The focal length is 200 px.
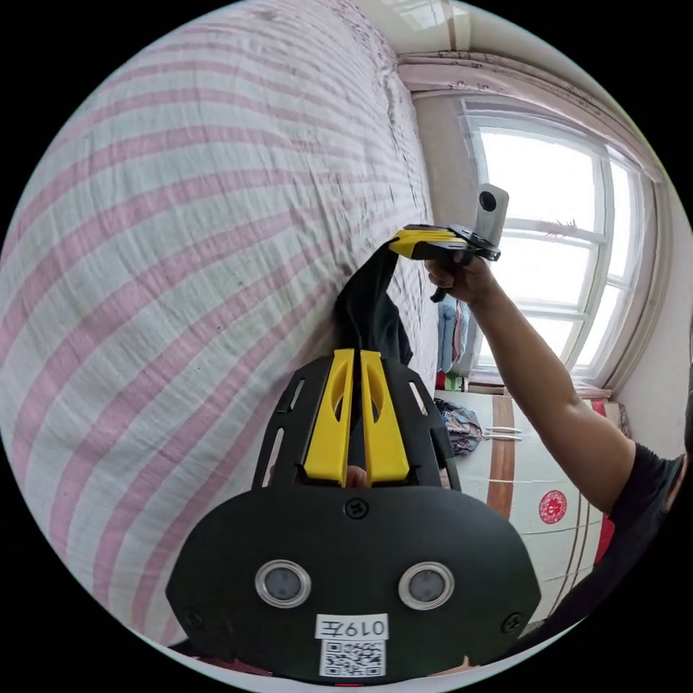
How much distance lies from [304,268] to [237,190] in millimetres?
109

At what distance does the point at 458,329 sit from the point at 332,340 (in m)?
1.93

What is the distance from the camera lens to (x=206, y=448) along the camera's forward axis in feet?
0.40

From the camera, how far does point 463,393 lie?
2.96 metres

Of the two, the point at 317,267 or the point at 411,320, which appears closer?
the point at 317,267

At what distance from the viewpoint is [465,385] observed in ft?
10.11

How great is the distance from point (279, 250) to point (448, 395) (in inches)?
129.26

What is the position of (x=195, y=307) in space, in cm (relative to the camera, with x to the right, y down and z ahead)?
(-10.3, -3.1, 10.9)

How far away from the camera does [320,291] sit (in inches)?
9.55

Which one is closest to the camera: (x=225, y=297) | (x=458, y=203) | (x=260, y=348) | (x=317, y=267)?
(x=225, y=297)

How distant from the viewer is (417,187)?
2.617 feet

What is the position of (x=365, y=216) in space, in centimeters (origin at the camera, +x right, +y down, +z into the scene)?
(2.8, -25.7, 33.0)

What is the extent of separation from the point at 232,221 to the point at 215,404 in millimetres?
139

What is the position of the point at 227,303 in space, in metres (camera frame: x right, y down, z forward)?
(-0.092, -0.038, 0.132)

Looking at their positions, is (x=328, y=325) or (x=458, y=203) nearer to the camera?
(x=328, y=325)

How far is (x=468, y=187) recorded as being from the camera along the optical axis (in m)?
1.31

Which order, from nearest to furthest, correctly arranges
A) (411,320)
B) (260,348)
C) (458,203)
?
(260,348) < (411,320) < (458,203)

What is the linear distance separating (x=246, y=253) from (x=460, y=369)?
11.561 feet

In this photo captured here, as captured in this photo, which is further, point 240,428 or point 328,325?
point 328,325

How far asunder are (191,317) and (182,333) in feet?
0.04

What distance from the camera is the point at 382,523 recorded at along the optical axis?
0.141 feet

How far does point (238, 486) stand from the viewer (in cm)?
14.9

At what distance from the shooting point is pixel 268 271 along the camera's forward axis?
6.45 inches
